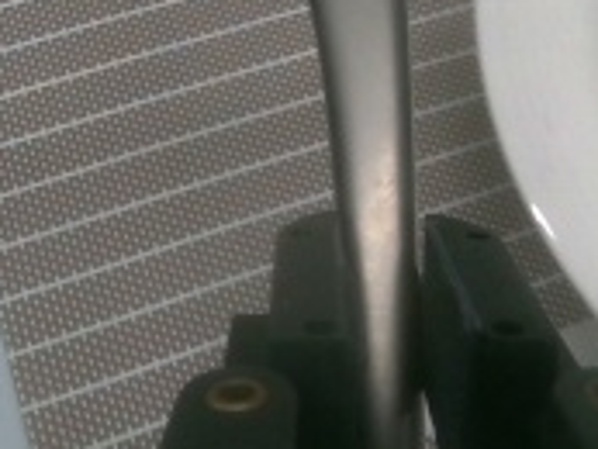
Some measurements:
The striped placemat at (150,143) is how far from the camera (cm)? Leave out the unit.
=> 18.5
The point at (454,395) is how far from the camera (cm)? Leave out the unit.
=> 8.0
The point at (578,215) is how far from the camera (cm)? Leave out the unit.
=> 15.2
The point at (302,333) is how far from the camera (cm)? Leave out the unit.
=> 7.9
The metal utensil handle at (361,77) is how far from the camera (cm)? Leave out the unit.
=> 9.6
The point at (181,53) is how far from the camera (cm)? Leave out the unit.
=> 19.2
